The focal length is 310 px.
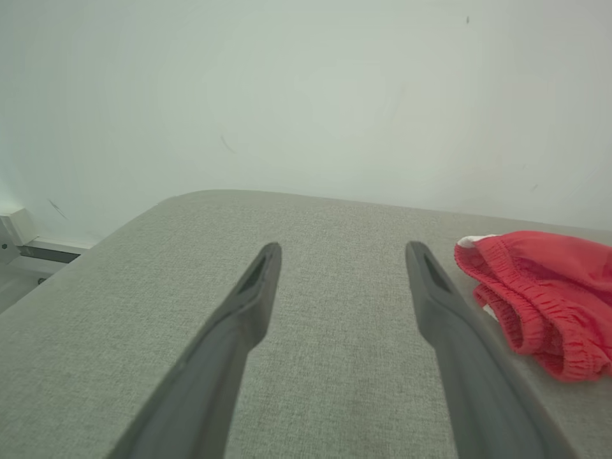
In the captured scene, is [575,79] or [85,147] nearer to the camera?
[575,79]

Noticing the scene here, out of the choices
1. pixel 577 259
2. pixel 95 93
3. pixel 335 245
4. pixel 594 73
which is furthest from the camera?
pixel 95 93

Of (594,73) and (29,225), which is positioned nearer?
(594,73)

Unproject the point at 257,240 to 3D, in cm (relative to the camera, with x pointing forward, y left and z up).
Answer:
(34.8, 5.1, -1.2)

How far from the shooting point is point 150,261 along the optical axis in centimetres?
32.4

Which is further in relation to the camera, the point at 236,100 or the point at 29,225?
the point at 29,225

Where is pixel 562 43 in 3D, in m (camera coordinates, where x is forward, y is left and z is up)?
(0.430, -0.393, 0.288)

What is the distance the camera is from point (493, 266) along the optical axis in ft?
0.72

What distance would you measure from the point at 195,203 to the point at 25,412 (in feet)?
0.97

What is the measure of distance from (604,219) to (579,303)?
0.51m

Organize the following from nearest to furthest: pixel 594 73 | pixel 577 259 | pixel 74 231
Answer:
pixel 577 259, pixel 594 73, pixel 74 231

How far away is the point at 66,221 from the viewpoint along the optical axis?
0.83 m

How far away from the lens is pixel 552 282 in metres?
0.21

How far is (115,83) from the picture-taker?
635mm

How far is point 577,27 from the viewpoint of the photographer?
41.6 cm

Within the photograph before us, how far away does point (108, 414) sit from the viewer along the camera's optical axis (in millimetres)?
189

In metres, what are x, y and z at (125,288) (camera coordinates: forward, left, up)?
(0.290, 0.159, -0.053)

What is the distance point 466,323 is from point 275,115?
0.57m

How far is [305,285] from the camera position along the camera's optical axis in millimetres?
275

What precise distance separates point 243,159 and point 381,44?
0.33m

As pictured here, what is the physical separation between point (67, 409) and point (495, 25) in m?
0.66

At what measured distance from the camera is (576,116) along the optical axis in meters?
0.47

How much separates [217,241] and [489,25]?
0.51 meters
